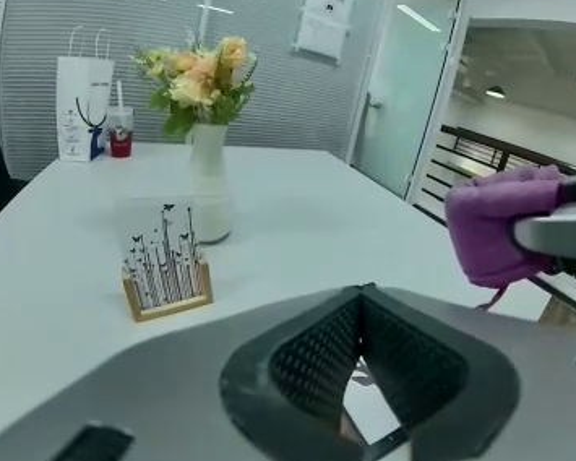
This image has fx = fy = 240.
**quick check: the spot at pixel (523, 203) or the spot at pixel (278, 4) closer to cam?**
The spot at pixel (523, 203)

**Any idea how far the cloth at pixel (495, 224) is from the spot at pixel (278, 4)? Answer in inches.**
55.4in

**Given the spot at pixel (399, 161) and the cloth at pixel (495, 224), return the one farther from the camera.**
The spot at pixel (399, 161)

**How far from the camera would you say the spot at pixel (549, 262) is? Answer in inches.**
4.0in

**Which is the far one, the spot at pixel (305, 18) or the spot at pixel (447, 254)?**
The spot at pixel (305, 18)

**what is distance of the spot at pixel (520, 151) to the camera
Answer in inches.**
50.0in

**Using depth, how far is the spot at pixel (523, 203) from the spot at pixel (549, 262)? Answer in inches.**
1.9in

